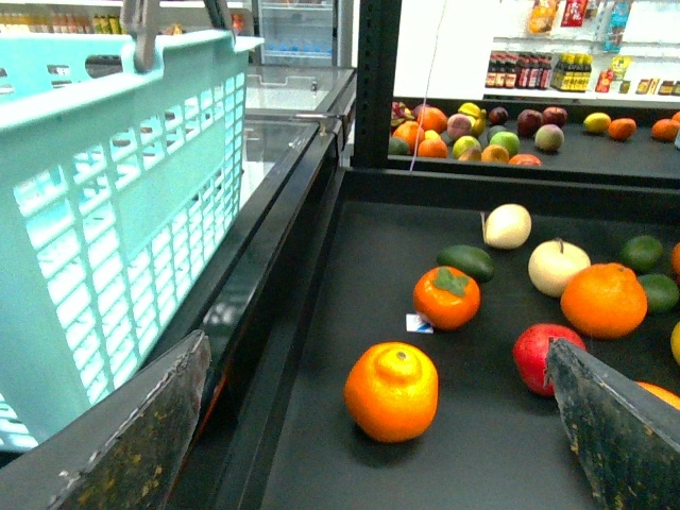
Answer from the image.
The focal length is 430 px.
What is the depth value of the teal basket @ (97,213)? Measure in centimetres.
21.1cm
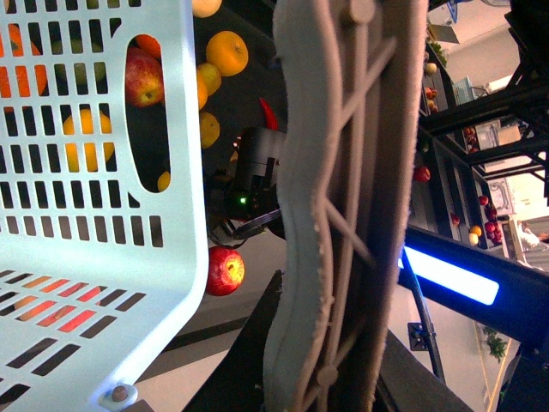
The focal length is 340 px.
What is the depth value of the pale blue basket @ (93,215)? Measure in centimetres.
24.7cm
